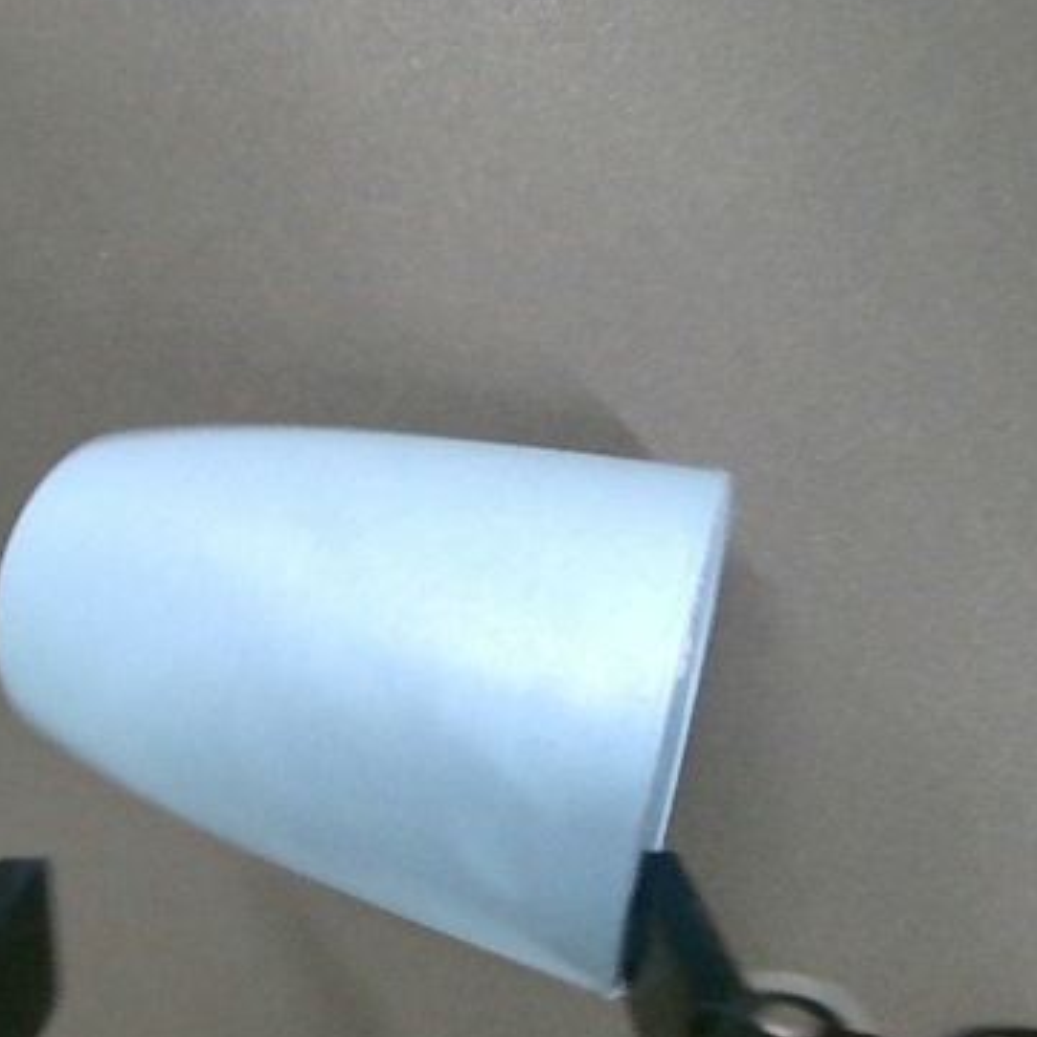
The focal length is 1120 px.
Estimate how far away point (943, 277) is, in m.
0.190
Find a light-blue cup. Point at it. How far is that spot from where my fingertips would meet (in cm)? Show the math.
Where the fingertips would meet: pixel (341, 938), depth ~ 16.4 cm
Light-blue cup: pixel (397, 662), depth ~ 13.7 cm
Forward = object depth - fingertip depth = 13.7 - 16.4 = -2.7 cm
Right of the fingertips ~ 0.9 cm
Down from the fingertips ~ -4.5 cm
Total distance = sqrt(forward**2 + right**2 + down**2) = sqrt((-2.7)**2 + 0.9**2 + (-4.5)**2) = 5.3 cm
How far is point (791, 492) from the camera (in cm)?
19.8
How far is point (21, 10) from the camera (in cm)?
22.4
